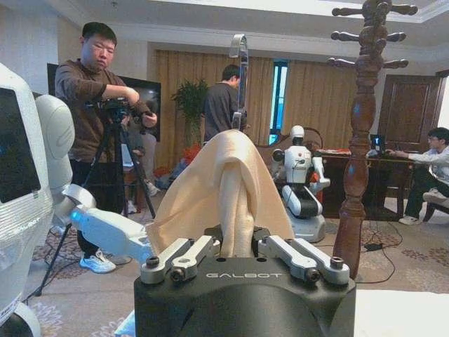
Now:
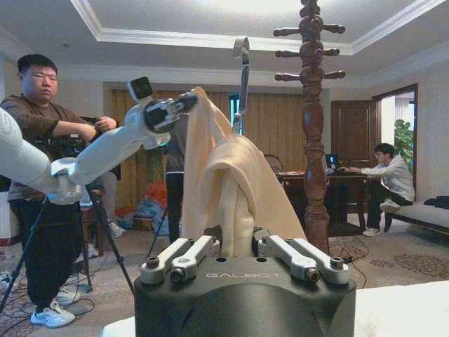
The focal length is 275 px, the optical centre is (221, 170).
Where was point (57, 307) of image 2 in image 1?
[101, 256]
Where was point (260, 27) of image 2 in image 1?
out of view
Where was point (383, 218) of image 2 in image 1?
[424, 208]
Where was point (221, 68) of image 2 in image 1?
[269, 32]
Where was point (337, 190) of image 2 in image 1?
[377, 173]
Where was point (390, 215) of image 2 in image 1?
[433, 206]
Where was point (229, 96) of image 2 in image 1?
[274, 62]
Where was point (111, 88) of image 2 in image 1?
[155, 48]
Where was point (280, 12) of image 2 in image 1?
out of view
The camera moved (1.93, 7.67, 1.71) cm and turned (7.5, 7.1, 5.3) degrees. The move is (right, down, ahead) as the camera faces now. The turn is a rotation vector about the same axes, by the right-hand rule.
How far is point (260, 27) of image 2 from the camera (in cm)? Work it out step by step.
In image 1: out of view, so can't triangulate
Depth by eye ≈ 325.7 cm
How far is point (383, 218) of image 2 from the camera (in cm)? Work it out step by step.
In image 1: (424, 208)
Lens distortion: small
With the camera's turn undone = (424, 208) rotated by (-7.5, -7.1, -5.3) degrees = (383, 224)
Parallax in y = 224 - 218 = 6 px, too small to triangulate
Depth by eye ≈ 385.1 cm
